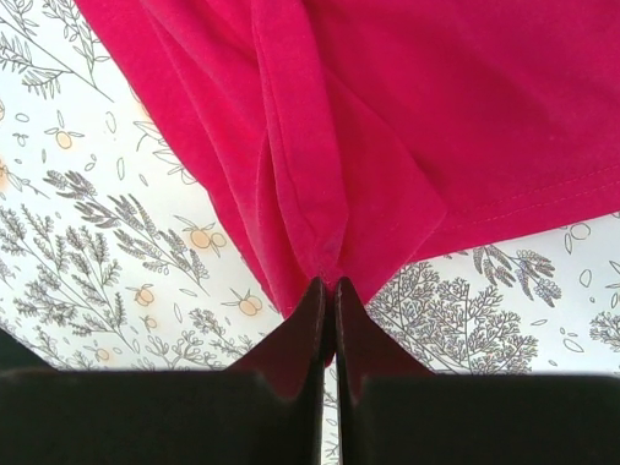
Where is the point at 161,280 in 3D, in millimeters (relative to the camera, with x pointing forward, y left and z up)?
(287, 87, -28)

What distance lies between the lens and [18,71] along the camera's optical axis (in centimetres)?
25.1

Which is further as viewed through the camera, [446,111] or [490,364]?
[490,364]

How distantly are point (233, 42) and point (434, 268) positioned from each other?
0.451 ft

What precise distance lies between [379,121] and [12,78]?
193 millimetres

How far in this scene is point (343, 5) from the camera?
0.184m

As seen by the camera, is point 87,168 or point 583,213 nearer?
point 583,213

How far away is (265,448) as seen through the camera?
4.3cm

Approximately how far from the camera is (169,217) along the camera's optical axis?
26.4cm

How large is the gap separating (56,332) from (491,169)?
0.974 feet

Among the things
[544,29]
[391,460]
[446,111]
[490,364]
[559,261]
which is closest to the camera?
[391,460]

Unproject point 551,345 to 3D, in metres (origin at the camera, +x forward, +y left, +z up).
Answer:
(0.233, -0.120, -0.056)

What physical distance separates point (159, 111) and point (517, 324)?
0.659 feet

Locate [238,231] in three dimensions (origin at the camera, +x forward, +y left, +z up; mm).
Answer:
(242, 35, 0)

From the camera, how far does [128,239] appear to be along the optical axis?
11.00 inches

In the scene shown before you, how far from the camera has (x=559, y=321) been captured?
22.6cm

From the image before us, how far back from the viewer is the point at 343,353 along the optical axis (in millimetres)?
89

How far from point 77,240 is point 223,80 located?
151mm

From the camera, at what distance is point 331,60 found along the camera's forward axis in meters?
0.195

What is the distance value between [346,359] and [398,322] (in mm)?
175

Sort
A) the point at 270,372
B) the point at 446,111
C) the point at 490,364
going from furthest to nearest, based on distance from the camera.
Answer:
1. the point at 490,364
2. the point at 446,111
3. the point at 270,372

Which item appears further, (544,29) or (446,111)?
(446,111)

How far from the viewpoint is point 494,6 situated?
0.172 m
